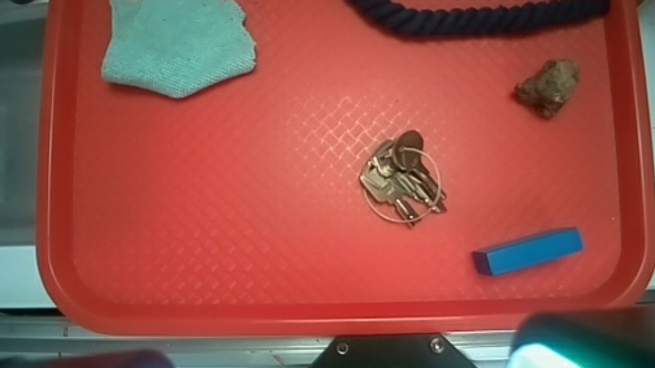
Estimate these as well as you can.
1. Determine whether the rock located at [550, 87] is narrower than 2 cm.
no
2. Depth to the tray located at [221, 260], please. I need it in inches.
11.2 in from the camera.
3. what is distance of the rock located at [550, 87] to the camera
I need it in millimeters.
The depth is 271 mm.
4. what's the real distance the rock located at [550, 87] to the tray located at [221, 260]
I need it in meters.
I get 0.243 m.
